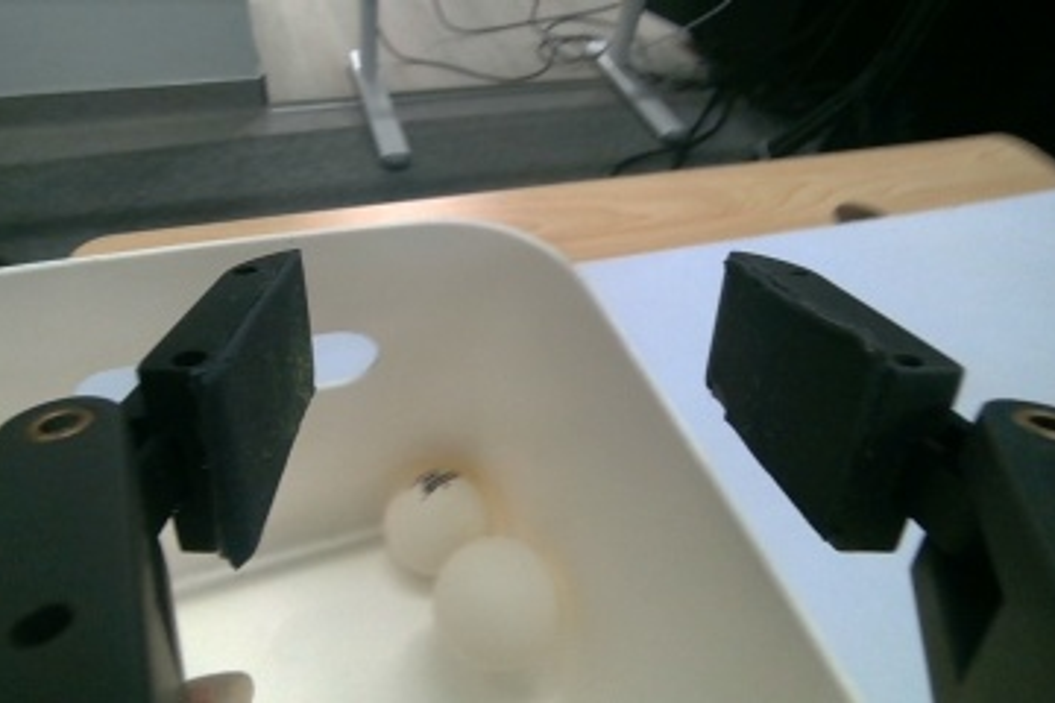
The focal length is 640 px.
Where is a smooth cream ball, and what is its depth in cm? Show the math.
Position in the image: (435, 514)
Endpoints: (390, 554), (471, 487)
Size in the image = √((471 - 390)² + (554 - 487)²) = 105 px
Actual size ≈ 4.2 cm
Depth = focal length × actual size / size in the image = 640 × 4.2 / 105 = 25.6 cm
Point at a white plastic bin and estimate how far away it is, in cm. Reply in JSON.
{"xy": [505, 393], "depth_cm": 21.3}
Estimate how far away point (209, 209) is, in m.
1.418
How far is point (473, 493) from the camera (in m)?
0.254
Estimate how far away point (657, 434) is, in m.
0.140
